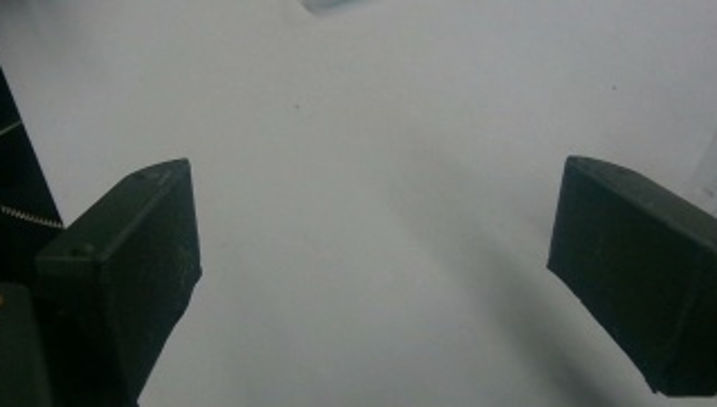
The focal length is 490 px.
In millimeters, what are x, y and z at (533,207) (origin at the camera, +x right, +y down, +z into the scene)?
(52, 1, 147)

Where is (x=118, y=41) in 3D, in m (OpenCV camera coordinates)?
(-0.130, -0.088, 0.258)

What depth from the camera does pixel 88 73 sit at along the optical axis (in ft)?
0.844

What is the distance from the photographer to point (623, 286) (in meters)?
0.084

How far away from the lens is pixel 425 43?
0.185m

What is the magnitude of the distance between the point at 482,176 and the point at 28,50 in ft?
0.949

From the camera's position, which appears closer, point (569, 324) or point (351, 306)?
point (569, 324)

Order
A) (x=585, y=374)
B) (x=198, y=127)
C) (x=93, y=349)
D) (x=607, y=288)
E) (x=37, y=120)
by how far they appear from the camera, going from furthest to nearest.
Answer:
(x=37, y=120) → (x=198, y=127) → (x=585, y=374) → (x=607, y=288) → (x=93, y=349)

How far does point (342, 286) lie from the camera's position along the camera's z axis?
0.159 metres

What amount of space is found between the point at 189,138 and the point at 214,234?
0.051 m

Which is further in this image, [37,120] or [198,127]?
[37,120]

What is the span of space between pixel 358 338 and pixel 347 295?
0.014 meters

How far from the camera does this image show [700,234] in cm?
6.9

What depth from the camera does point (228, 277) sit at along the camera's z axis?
17.6 centimetres

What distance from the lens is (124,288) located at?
6.9 centimetres

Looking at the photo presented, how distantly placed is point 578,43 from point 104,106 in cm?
21.6

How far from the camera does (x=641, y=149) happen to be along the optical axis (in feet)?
0.468

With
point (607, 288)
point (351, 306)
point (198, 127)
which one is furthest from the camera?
point (198, 127)

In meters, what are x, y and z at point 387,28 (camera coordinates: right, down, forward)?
(0.012, -0.070, 0.195)

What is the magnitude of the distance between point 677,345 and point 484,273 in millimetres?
73

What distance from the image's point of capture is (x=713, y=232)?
7.0 cm

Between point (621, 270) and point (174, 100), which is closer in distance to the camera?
point (621, 270)

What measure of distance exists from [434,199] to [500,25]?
0.070 meters
